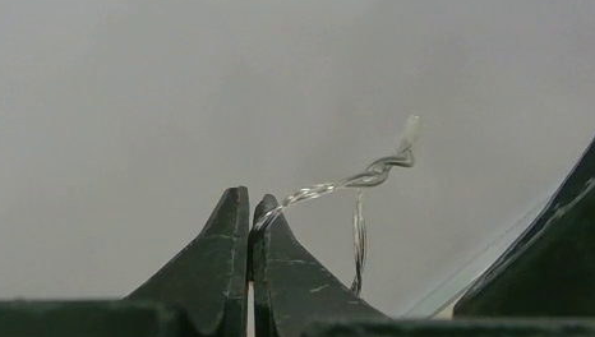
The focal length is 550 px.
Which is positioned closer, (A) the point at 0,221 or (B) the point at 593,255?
(B) the point at 593,255

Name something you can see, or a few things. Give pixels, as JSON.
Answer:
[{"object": "thin twisted silver wire", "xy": [337, 185]}]

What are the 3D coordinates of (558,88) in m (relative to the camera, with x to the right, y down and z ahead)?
(0.311, -0.097, 0.684)

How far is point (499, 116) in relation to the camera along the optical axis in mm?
653

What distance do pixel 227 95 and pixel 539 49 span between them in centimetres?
37.8

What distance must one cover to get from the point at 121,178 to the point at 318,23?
211mm

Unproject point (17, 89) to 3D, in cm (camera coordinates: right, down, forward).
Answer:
(-19.6, -5.5, 36.7)

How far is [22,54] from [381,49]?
12.30 inches

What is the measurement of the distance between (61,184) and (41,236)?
0.049m

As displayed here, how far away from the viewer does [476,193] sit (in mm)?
701

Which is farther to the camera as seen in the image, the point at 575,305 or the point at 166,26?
the point at 166,26

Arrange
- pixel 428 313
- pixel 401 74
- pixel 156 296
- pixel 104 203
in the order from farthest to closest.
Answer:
pixel 428 313 > pixel 401 74 > pixel 104 203 > pixel 156 296

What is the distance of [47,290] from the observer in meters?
0.456

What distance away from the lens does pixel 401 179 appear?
2.035ft

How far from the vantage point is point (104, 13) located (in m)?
0.373

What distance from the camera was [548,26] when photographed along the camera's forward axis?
2.038 ft

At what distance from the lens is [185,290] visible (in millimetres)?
83

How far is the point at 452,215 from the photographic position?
0.696m
